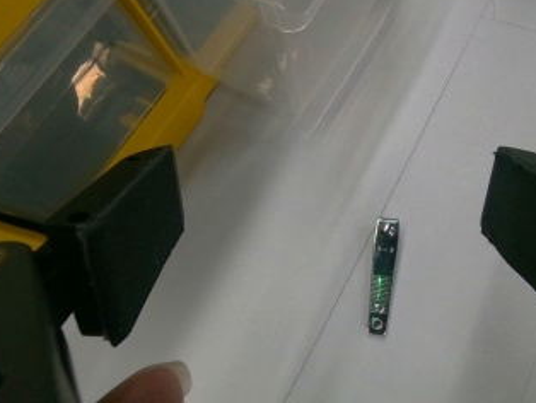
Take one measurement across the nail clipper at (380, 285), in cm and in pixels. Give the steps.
Real size ≈ 5.7 cm
Edges: (376, 334), (388, 218)
Size in the image = √((388 - 376)² + (334 - 218)²) = 117 px
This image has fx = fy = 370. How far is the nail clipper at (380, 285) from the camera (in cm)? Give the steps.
Depth = focal length × real size / size in the image = 370 × 5.7 / 117 = 18.0 cm
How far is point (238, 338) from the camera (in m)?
0.19
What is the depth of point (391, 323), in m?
0.18
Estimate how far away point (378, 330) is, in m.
0.18
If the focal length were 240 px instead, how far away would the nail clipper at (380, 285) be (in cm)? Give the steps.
Depth = focal length × real size / size in the image = 240 × 5.7 / 117 = 11.7 cm
